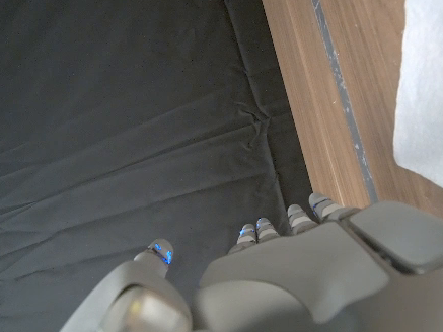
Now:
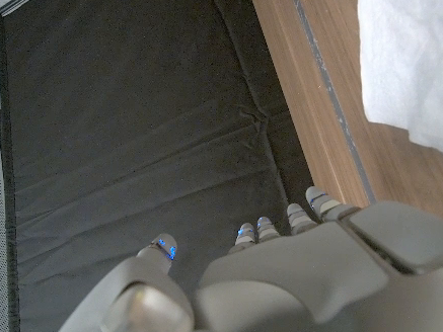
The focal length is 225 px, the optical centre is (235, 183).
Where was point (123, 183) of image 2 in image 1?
[111, 178]
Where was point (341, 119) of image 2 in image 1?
[357, 146]
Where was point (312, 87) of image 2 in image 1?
[325, 100]
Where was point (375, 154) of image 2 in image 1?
[398, 196]
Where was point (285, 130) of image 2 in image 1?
[286, 133]
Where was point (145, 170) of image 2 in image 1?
[135, 166]
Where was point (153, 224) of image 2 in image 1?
[143, 223]
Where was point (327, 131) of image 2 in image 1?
[338, 150]
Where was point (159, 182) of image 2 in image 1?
[150, 180]
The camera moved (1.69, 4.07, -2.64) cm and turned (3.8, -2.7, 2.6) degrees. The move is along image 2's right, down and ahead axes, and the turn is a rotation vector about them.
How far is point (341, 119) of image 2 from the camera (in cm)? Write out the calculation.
Same point in image 1: (357, 146)
Lens distortion: small, but non-square pixels can throw off triangulation
Depth by eye ≈ 26.2 cm
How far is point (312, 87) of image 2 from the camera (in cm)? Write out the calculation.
Same point in image 1: (325, 100)
Lens distortion: small, but non-square pixels can throw off triangulation
Depth by eye ≈ 32.7 cm
